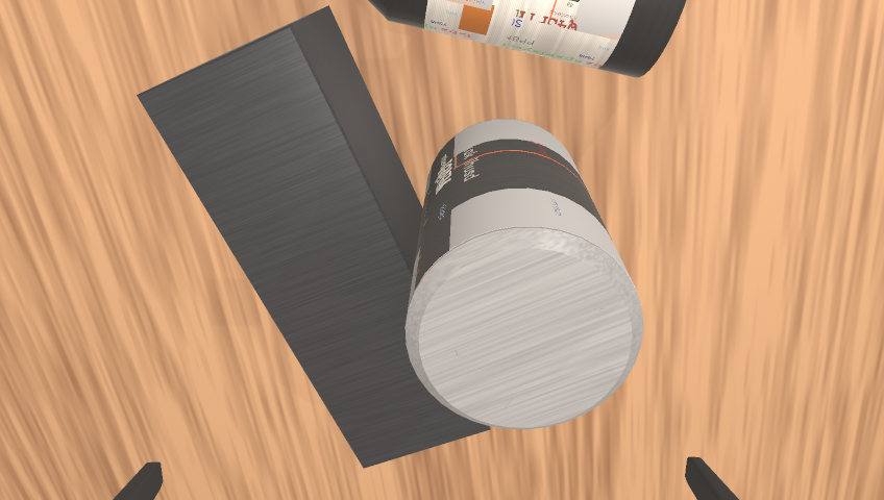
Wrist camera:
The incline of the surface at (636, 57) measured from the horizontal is 46 degrees.
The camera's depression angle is 65 degrees.
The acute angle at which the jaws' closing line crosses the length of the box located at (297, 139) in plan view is 67 degrees.
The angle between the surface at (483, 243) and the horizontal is 45 degrees.
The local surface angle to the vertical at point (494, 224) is 0 degrees.
